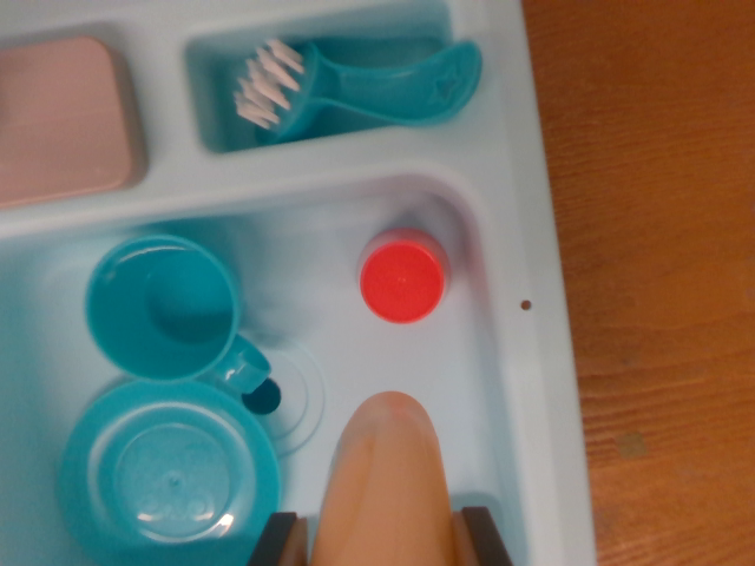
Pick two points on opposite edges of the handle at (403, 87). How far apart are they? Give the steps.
Physical span ~ 5.5 cm
Edges: (328, 96), (478, 79)
Span in the image = sqrt((478 - 328)**2 + (96 - 79)**2) = 151 px
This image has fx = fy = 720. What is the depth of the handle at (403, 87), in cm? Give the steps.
Depth = focal length * physical span / span in the image = 720 * 5.5 / 151 = 26.2 cm
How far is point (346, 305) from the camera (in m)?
0.32
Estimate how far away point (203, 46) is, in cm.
25.2
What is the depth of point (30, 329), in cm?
31.1
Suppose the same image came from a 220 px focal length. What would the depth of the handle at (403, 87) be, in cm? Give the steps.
Depth = focal length * physical span / span in the image = 220 * 5.5 / 151 = 8.0 cm
